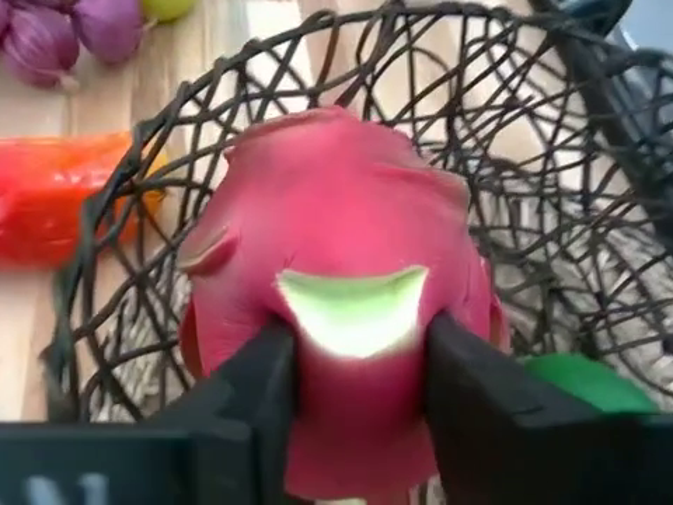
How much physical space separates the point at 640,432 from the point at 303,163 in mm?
81

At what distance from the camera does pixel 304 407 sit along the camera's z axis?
9.3 centimetres

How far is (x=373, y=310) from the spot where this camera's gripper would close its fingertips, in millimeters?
21

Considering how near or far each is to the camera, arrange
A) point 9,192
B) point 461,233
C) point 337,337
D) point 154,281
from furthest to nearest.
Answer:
point 154,281 > point 9,192 > point 461,233 > point 337,337

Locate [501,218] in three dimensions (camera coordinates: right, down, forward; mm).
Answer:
(111, -23, 318)

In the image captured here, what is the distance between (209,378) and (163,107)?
29.3cm

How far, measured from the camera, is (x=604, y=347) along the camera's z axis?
0.275m

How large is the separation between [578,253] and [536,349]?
75mm

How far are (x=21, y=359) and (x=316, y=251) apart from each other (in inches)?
7.99

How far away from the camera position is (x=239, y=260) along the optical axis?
0.319ft

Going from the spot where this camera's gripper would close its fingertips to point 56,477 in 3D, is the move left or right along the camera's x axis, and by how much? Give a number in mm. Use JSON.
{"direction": "left", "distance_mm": 25}

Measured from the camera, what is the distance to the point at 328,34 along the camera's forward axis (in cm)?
39.2

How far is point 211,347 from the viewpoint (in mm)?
100

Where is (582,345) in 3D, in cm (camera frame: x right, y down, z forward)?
(14.3, 5.4, 27.5)

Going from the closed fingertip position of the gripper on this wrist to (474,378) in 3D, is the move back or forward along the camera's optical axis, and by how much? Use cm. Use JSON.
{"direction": "back", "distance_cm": 3.5}

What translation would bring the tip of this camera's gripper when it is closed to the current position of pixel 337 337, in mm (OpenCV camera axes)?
(-2, -3, -21)

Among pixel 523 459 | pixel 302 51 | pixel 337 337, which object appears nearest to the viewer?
pixel 523 459

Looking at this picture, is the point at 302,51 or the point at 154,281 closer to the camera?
the point at 154,281

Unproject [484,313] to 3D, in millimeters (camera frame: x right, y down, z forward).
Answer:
(35, 15, 111)

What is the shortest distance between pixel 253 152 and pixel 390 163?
3.4 cm

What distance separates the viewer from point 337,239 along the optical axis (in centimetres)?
9.5

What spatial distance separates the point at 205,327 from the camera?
101 millimetres

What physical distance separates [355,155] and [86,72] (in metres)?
0.299

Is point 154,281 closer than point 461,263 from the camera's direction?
No

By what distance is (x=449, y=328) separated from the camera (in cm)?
9.4

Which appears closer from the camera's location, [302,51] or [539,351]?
[539,351]

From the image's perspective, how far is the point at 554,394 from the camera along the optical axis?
0.069 m
